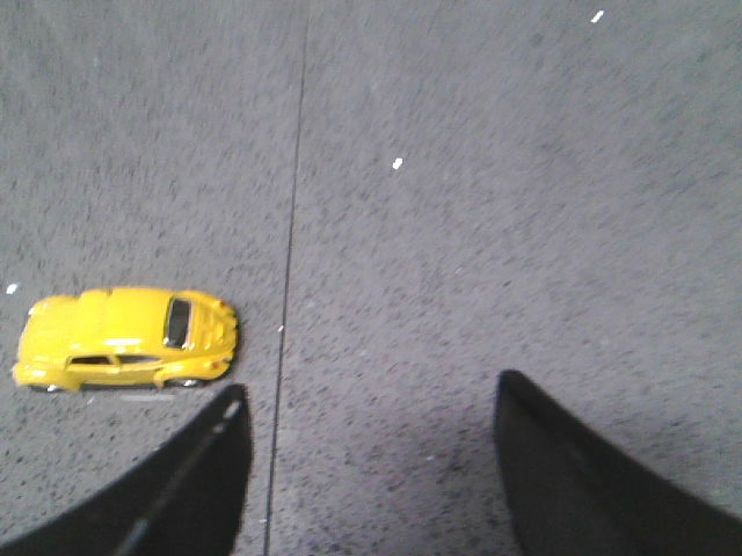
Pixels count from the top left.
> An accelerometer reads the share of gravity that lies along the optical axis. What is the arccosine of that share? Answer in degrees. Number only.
30
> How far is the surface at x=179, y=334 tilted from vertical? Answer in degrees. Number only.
56
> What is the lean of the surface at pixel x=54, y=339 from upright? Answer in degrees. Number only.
68
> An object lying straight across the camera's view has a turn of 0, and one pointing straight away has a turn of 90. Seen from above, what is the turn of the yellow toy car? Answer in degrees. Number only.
2
